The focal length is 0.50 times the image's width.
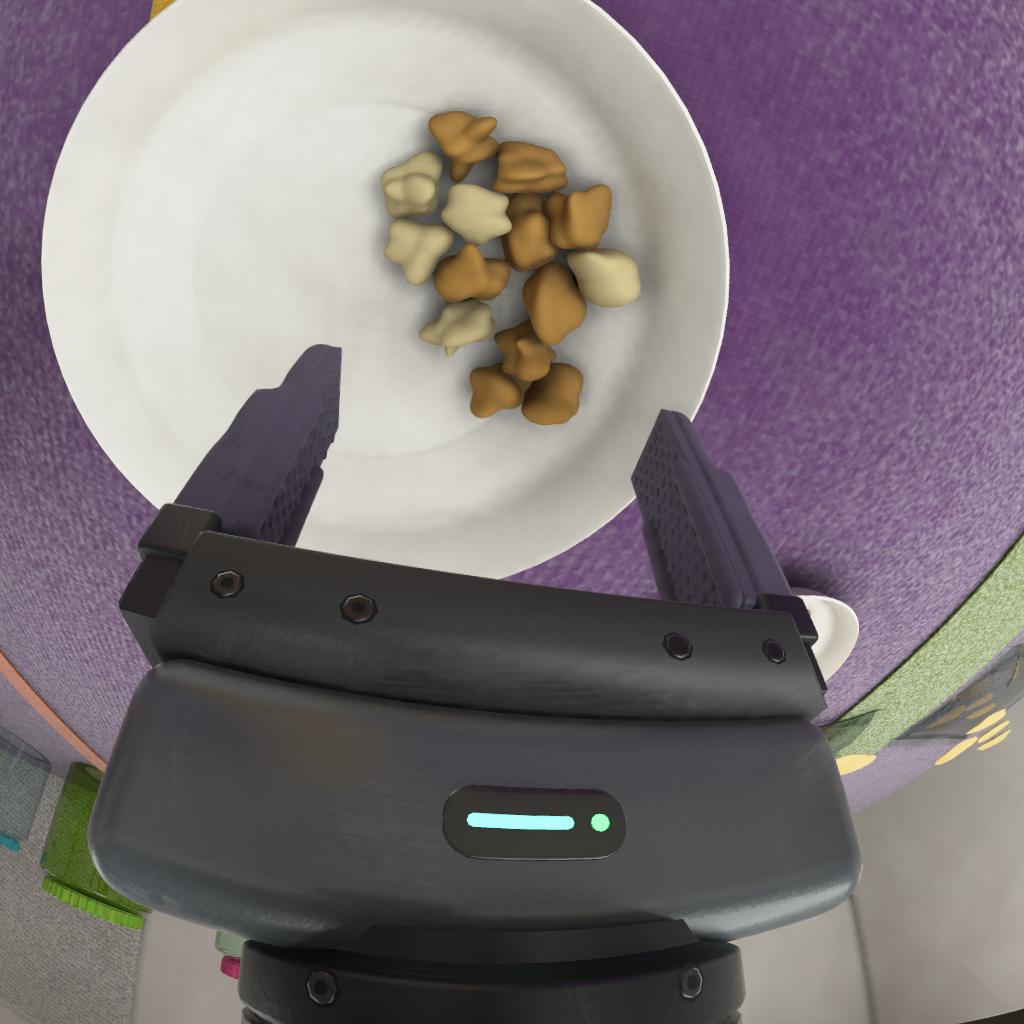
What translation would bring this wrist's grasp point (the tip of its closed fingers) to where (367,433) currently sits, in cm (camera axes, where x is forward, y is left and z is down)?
(7.3, 6.1, -0.6)

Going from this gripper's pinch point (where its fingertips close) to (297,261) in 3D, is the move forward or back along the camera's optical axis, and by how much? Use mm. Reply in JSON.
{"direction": "forward", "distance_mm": 19}

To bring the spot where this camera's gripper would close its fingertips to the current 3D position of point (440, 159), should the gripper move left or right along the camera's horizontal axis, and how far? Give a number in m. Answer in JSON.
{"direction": "left", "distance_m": 0.020}

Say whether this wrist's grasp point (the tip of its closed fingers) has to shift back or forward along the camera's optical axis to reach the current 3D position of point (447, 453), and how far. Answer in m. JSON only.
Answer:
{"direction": "forward", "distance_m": 0.078}

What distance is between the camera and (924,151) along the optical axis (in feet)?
0.429

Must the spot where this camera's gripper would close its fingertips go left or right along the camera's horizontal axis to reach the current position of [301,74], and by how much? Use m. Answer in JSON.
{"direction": "left", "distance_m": 0.067}

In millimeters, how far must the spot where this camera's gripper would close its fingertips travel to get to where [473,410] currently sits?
50

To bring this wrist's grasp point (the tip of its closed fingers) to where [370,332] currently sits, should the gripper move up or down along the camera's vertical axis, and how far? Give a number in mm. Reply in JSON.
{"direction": "up", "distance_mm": 43}

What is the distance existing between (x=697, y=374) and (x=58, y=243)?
9.68 inches

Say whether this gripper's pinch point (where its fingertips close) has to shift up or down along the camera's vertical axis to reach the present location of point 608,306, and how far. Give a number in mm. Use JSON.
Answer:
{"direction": "up", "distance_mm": 42}

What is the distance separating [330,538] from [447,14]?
22.4 centimetres

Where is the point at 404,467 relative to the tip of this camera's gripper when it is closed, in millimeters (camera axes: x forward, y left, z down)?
(82, 45, 8)

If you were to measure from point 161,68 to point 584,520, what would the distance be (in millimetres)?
239

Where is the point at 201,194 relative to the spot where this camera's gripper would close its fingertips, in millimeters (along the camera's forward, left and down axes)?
(-6, 115, -93)

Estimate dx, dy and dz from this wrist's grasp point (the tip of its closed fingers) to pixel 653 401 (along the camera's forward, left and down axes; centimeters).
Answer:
(3.5, -5.8, -1.3)

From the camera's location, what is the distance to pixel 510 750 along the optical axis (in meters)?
0.051

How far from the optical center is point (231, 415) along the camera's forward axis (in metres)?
0.210

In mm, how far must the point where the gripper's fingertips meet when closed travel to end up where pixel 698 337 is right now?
75

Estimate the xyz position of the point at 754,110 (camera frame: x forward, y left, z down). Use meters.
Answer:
(0.135, -0.091, -0.150)

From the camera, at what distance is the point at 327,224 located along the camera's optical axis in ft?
0.529
